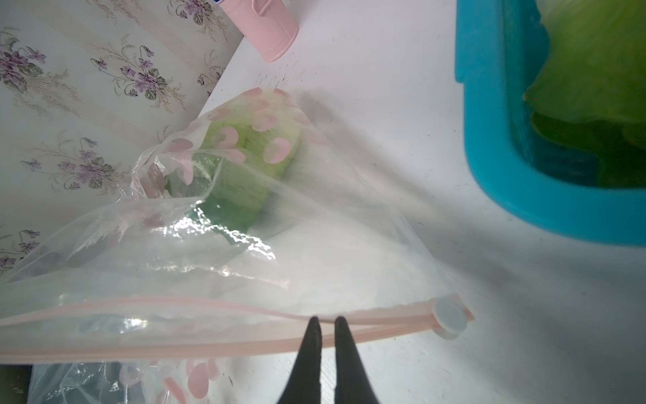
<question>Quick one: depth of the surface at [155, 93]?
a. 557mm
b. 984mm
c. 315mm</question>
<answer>a. 557mm</answer>
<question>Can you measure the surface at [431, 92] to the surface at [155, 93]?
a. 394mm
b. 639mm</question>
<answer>b. 639mm</answer>
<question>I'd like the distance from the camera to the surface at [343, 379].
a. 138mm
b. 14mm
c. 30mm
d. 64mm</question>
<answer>d. 64mm</answer>
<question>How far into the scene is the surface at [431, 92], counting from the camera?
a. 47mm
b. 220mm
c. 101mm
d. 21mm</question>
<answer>b. 220mm</answer>
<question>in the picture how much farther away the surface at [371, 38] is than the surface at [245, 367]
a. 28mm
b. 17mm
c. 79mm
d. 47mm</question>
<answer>c. 79mm</answer>
